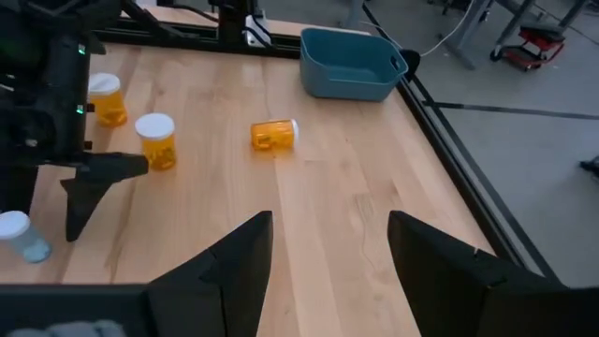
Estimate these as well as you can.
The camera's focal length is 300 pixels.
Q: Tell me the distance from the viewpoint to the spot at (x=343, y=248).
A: About 0.387m.
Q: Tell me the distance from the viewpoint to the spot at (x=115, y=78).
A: About 0.419m.
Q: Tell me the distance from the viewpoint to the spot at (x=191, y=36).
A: About 0.610m.
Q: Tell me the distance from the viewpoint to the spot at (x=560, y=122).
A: About 2.463m.
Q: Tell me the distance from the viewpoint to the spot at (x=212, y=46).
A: About 0.621m.
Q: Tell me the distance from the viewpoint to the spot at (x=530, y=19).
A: About 2.944m.
